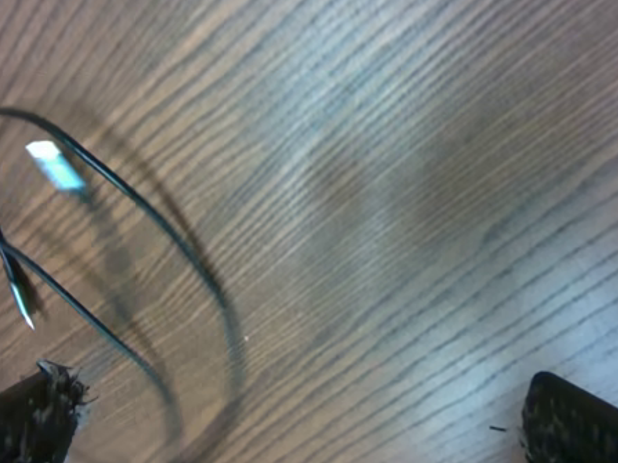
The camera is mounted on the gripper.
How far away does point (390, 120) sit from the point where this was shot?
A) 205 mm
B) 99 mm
A
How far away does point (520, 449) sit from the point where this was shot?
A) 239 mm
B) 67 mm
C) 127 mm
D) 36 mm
A
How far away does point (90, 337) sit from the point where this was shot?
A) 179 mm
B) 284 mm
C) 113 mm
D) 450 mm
B
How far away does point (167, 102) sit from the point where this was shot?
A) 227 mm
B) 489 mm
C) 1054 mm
A
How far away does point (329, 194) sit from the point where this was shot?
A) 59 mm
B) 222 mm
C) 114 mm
B
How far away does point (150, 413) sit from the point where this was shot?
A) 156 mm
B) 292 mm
B
